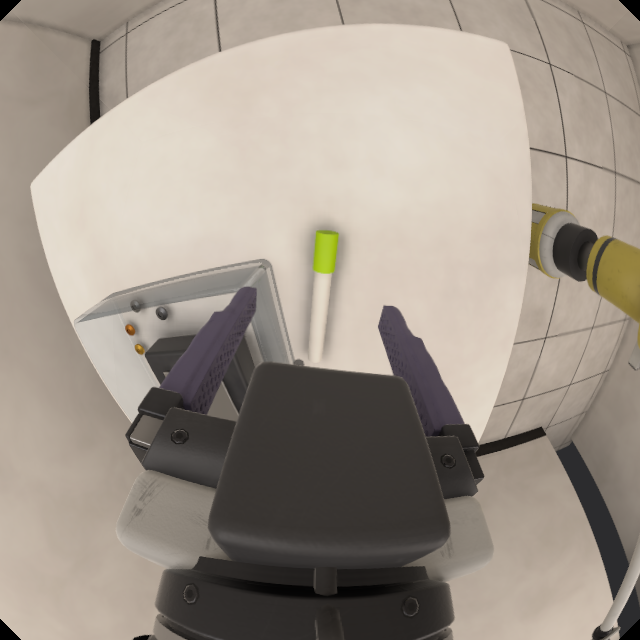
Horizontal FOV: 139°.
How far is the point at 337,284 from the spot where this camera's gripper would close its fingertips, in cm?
16.2

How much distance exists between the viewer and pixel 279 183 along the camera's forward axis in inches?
10.61

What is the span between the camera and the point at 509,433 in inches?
60.91

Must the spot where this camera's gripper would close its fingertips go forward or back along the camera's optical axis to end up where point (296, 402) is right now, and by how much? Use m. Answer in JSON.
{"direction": "back", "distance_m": 0.127}

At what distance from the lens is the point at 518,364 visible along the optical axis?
123.2 centimetres

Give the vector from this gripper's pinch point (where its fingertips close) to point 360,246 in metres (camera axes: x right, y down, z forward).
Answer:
(0.048, -0.079, 0.132)

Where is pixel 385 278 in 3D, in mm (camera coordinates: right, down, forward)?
(81, -51, 317)

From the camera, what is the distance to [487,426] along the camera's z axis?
149.6 cm

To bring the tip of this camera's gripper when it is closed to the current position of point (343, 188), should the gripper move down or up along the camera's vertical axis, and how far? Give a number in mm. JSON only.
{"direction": "up", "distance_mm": 139}

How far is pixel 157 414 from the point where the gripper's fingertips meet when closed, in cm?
12.0

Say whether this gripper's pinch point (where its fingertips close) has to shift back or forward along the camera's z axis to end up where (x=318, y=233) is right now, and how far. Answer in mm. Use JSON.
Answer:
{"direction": "forward", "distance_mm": 106}

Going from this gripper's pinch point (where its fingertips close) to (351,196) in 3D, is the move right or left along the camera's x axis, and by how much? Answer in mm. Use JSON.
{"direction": "right", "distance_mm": 36}

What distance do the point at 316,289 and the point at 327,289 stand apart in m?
0.01

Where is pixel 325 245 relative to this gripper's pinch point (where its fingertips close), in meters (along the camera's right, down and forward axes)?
(0.006, -0.072, 0.108)

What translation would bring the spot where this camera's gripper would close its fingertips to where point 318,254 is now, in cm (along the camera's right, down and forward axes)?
(-0.1, -6.4, 11.5)

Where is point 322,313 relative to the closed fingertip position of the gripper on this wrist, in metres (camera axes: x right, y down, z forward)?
(0.004, 0.000, 0.154)

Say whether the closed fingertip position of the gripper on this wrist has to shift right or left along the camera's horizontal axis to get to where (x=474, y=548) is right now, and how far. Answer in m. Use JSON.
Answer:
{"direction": "right", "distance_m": 0.033}

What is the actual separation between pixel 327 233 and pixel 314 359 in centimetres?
16.9

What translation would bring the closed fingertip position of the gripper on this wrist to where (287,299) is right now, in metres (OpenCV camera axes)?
(-0.041, -0.019, 0.170)

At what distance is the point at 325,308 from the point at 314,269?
0.05m
